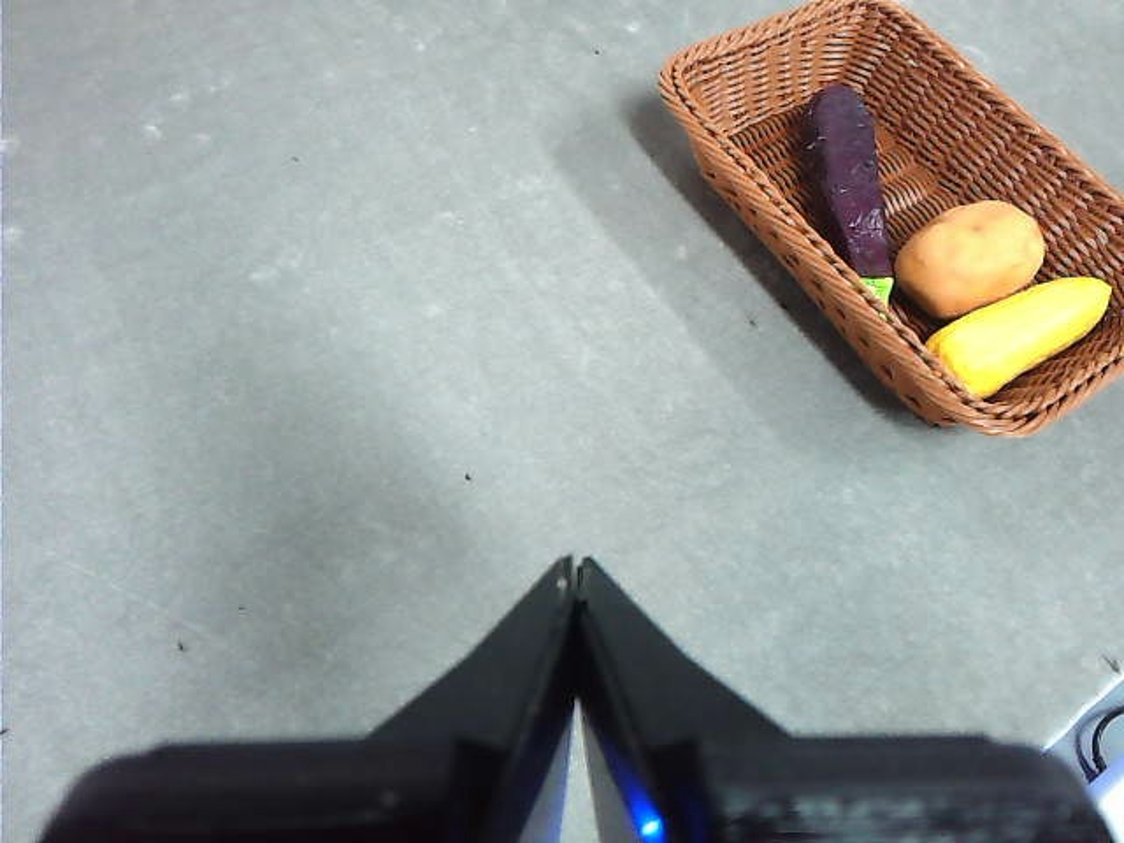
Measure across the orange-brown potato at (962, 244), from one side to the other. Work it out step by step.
Physical size ≈ 5.9 cm
Edge pixels: (946, 211), (993, 303)
Apparent size = √((993 − 946)² + (303 − 211)²) = 103 px
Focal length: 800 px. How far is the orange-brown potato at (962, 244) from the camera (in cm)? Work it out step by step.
Depth = focal length × physical size / apparent size = 800 × 5.9 / 103 = 45.8 cm
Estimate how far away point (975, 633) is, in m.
0.393
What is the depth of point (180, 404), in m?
0.409
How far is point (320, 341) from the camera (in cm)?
43.6
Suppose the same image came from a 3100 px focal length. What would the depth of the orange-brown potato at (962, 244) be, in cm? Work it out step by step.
Depth = focal length × physical size / apparent size = 3100 × 5.9 / 103 = 177.6 cm
